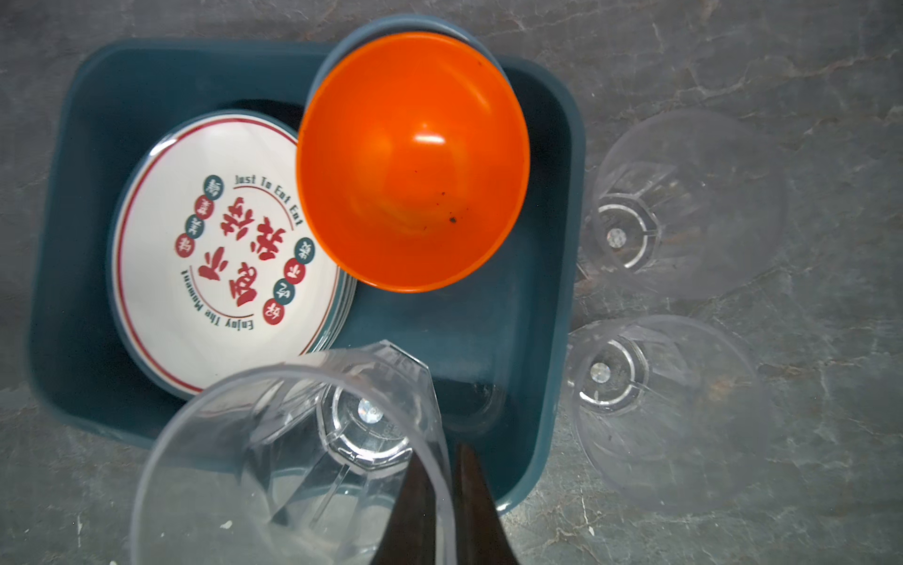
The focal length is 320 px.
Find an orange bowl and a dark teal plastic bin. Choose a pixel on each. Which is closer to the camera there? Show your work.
Orange bowl: pixel (415, 142), depth: about 17.3 cm
Dark teal plastic bin: pixel (484, 328), depth: about 24.0 cm
Depths: 17.3 < 24.0
Closer: orange bowl
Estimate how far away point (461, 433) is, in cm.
23.6
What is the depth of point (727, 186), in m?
0.227
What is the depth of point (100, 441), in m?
0.289
